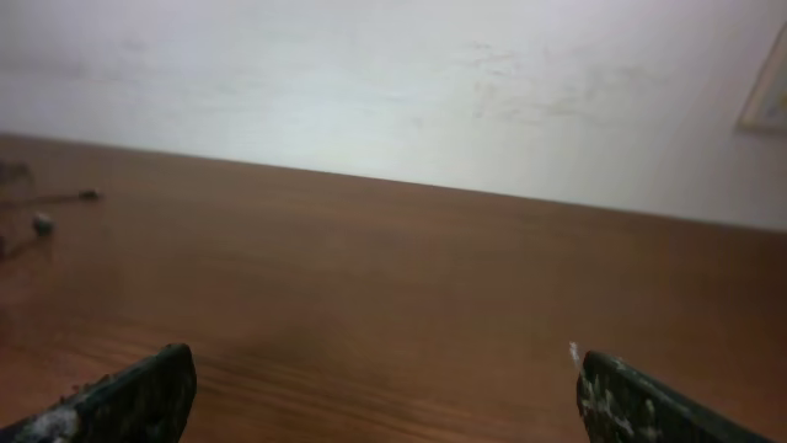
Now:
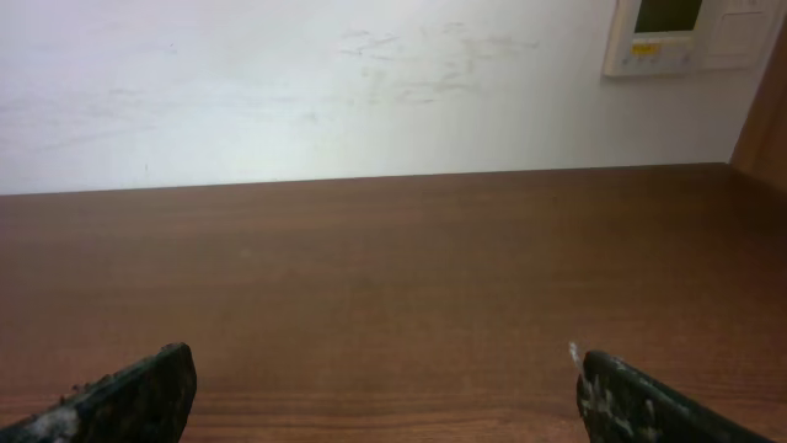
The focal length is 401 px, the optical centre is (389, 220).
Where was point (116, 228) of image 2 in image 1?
[221, 194]
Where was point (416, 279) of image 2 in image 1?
[499, 302]
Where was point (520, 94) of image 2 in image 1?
[637, 130]
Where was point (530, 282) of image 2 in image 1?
[622, 331]
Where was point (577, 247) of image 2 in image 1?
[678, 305]
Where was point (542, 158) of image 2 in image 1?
[648, 201]
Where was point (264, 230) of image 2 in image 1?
[354, 222]
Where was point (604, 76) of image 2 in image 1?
[740, 126]
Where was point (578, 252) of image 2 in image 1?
[679, 311]
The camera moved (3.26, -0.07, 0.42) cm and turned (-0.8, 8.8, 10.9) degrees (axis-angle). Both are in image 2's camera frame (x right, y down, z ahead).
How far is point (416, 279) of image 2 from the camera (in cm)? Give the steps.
Match in image 1: (499, 302)
Lens distortion: small
Without the rotation = (499, 302) rotated by (0.8, -8.8, -10.9) degrees = (448, 278)
Parallax in x = 448 - 416 = 32 px
Pixels from centre = 448 - 389 = 59 px
Depth = (focal length · move right - pixels from centre · move ahead) / parallax = (401 · 3.26 - 59 · 0.42) / 32 = (1307.26 - 24.78) / 32 = 1282.48 / 32 = 40.1 cm
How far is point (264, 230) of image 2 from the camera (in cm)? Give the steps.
Match in image 1: (354, 222)
Lens distortion: small
Without the rotation = (354, 222) rotated by (0.8, -8.8, -10.9) degrees = (291, 229)
Parallax in x = 291 - 264 = 27 px
Pixels from centre = 291 - 389 = -98 px
Depth = (focal length · move right - pixels from centre · move ahead) / parallax = (401 · 3.26 - (-98) · 0.42) / 27 = (1307.26 - (-41.16)) / 27 = 1348.42 / 27 = 49.9 cm
